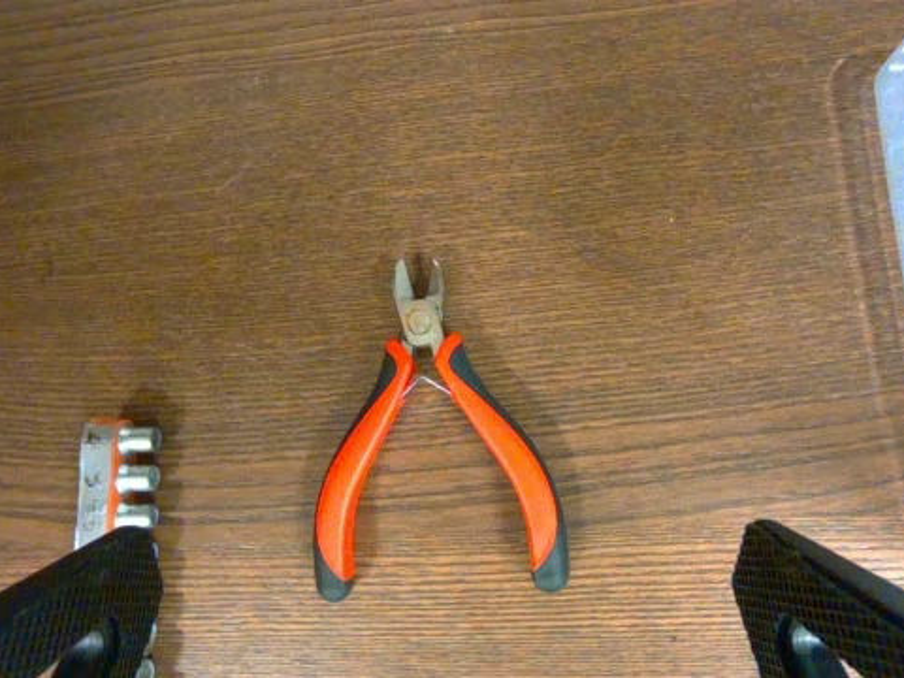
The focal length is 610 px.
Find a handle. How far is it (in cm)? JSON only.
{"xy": [498, 430], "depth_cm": 18.2}
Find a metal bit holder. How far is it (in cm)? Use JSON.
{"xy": [121, 473], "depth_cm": 19.7}
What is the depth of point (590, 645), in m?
0.183
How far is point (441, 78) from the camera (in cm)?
21.5
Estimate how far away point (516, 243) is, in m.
0.203
